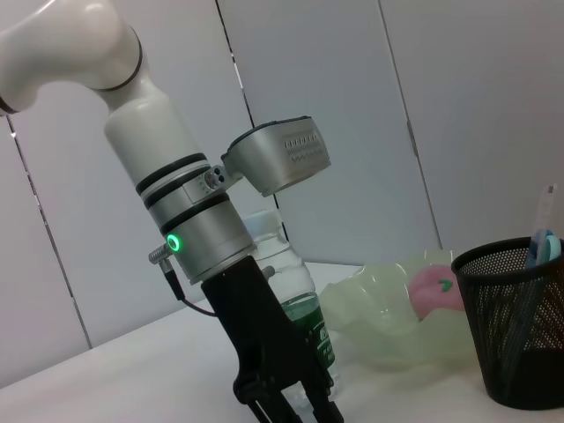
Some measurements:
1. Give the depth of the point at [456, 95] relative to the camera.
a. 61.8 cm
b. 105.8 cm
a. 61.8 cm
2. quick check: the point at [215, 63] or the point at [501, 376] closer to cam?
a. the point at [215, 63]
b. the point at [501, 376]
b. the point at [501, 376]
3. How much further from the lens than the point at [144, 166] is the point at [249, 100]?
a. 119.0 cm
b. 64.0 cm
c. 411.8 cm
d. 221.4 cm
b. 64.0 cm
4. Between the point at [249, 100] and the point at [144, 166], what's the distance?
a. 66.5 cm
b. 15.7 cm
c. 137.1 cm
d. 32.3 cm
a. 66.5 cm
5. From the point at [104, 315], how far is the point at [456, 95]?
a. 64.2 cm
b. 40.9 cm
a. 64.2 cm
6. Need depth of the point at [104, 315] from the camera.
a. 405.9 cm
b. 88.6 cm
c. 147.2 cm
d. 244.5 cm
b. 88.6 cm
